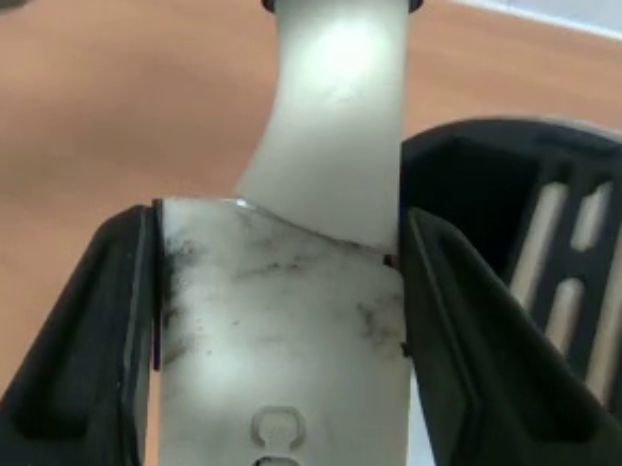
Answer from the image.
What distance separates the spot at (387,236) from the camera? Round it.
about 13 cm

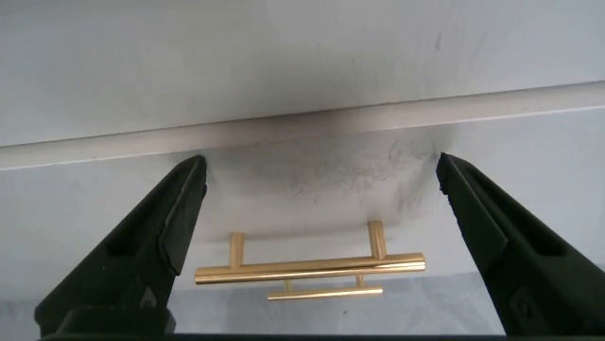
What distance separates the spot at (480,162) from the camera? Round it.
about 17 cm

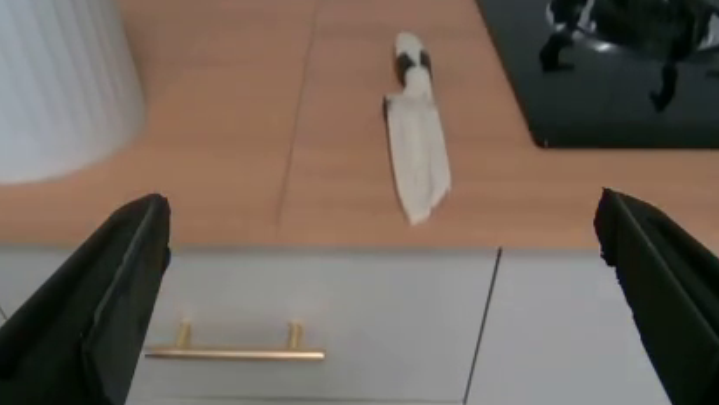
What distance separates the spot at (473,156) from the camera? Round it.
about 47 cm

